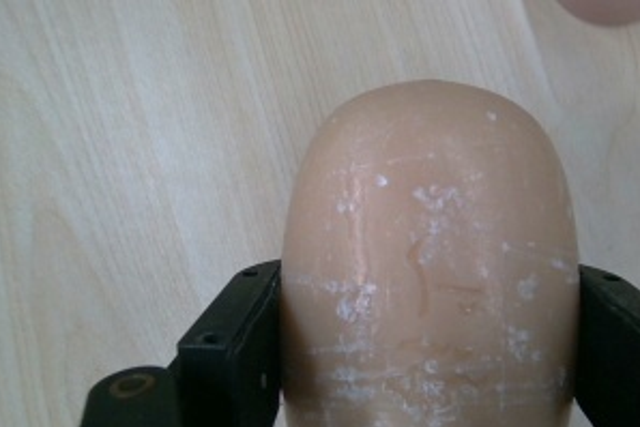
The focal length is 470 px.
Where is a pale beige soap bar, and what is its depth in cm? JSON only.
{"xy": [430, 307], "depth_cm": 6.9}
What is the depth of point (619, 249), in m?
0.143
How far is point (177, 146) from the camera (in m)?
0.143
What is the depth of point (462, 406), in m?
0.069
